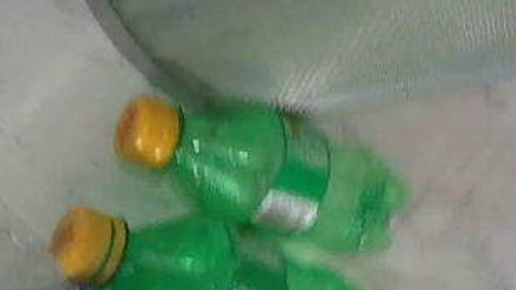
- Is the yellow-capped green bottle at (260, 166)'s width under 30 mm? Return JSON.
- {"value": false}
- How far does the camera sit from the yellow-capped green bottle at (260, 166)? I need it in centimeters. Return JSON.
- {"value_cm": 29.5}
